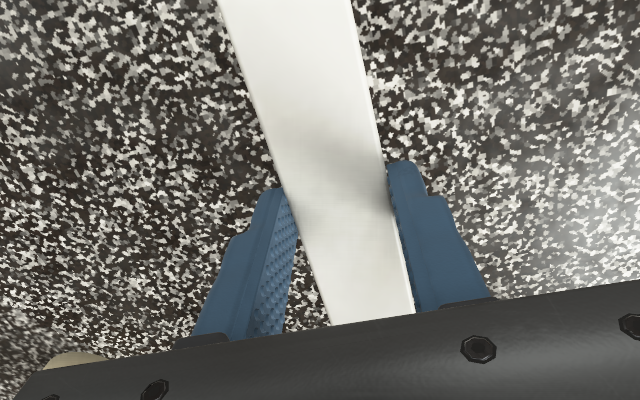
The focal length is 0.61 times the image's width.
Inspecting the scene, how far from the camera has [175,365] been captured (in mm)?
68

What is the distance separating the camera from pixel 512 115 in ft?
1.023

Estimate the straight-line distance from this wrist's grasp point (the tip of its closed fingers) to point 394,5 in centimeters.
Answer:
19.0

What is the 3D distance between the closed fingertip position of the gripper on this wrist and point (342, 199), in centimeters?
0.8

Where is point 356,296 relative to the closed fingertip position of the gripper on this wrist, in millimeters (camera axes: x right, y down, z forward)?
(8, 42, 15)

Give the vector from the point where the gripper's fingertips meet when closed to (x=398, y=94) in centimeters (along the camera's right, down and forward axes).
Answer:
(5.3, -8.1, 15.5)

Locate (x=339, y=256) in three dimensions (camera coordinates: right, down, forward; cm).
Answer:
(0.8, 2.2, 15.8)

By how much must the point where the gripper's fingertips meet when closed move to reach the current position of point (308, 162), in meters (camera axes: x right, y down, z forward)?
(-0.012, -0.012, -0.014)

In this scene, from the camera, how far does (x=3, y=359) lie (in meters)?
0.488

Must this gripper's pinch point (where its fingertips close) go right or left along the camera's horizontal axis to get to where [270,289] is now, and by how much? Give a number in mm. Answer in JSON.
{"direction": "left", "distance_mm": 21}

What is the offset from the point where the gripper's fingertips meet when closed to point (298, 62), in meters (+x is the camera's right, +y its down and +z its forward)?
(-0.014, -0.041, -0.031)

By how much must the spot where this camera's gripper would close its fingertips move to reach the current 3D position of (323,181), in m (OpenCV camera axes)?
(-0.007, -0.006, -0.011)

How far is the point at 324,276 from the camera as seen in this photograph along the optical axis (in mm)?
163

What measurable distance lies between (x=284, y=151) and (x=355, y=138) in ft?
0.081

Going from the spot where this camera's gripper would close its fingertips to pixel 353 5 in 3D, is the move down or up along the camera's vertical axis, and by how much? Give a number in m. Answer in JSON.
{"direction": "up", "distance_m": 0.136}

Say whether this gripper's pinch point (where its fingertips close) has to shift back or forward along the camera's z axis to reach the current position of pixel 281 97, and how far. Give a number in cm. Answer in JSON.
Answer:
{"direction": "back", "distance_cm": 2.5}

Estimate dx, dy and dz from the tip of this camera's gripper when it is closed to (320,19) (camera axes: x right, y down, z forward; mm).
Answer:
(-8, -52, -37)

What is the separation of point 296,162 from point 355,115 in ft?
0.086

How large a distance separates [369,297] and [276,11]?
0.375 ft

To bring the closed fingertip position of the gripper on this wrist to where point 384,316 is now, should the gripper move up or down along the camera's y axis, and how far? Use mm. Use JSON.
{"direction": "down", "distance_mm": 52}
